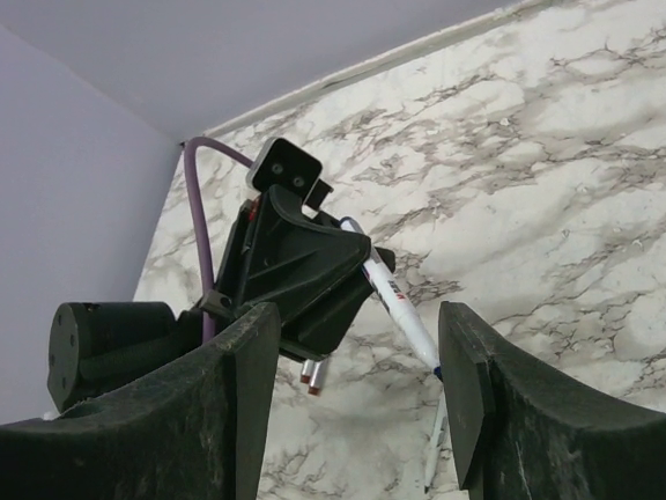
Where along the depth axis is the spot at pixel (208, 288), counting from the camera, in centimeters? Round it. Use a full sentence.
Looking through the camera, the spot at pixel (208, 288) is about 30 cm away.
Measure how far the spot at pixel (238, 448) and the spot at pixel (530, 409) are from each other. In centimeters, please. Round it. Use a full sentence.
distance from the spot at pixel (238, 448) to the spot at pixel (530, 409) is roughly 6 cm
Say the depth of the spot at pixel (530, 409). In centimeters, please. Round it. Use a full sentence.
The camera sees the spot at pixel (530, 409) at a depth of 7 cm.
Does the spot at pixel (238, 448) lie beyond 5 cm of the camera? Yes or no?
Yes.
